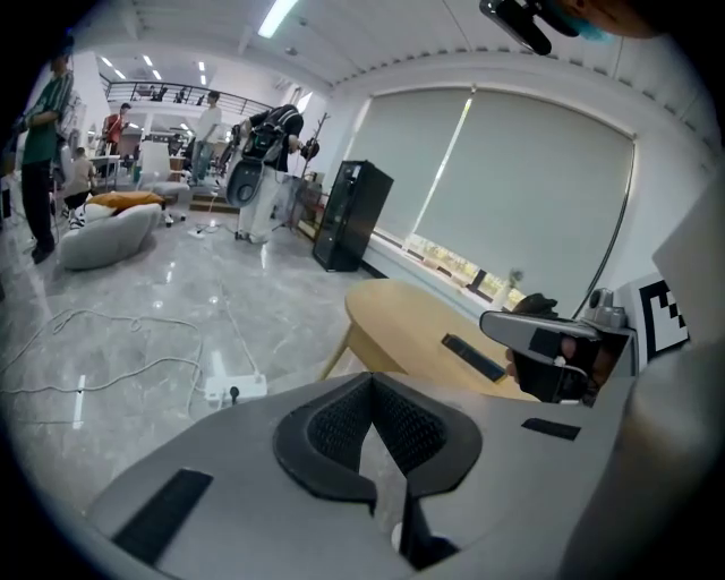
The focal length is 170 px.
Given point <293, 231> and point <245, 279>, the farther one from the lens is point <293, 231>.
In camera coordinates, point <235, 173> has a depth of 1.10 metres.
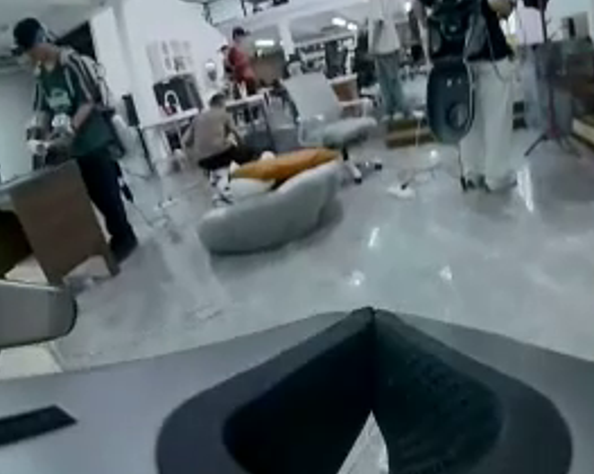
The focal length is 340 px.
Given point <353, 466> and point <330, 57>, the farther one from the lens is point <330, 57>.
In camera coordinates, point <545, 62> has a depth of 1.74 metres.
